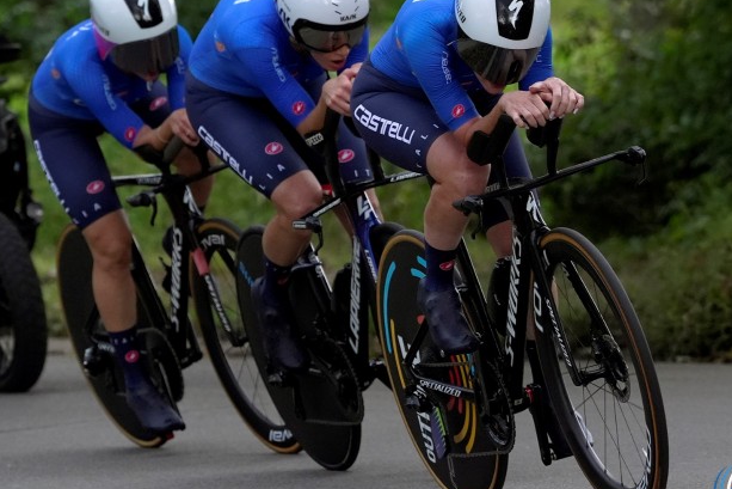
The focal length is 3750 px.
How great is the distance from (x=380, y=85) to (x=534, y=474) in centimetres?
183

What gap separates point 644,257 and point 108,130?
30.4 ft

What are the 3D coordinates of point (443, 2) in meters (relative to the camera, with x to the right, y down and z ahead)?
(0.26, -0.79, 12.34)

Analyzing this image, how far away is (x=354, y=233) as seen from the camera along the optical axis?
14.1 meters

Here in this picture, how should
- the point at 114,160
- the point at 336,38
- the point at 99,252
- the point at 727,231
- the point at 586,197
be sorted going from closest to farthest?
1. the point at 336,38
2. the point at 99,252
3. the point at 727,231
4. the point at 586,197
5. the point at 114,160

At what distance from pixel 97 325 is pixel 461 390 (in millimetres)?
4944

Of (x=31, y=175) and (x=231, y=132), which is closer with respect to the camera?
(x=231, y=132)

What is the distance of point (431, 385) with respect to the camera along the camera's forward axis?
12.9 meters

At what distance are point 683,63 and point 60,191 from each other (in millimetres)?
9472

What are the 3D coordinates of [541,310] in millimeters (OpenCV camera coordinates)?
(554, 207, 11836)

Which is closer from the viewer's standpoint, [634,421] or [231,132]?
[634,421]

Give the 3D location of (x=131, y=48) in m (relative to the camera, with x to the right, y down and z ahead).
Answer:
(-0.98, -0.82, 15.74)

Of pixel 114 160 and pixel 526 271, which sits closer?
pixel 526 271

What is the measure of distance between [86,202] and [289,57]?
7.18ft

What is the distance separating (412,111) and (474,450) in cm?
116

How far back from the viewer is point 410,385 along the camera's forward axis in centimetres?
1322

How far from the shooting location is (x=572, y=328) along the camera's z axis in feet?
38.1

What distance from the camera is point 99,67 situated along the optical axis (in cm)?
1598

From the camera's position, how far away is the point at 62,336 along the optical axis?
83.3 feet

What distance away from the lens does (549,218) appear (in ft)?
87.2

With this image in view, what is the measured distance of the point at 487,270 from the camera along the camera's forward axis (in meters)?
24.1

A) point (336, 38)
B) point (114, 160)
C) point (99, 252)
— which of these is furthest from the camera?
point (114, 160)

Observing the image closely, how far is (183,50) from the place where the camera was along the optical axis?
16419mm
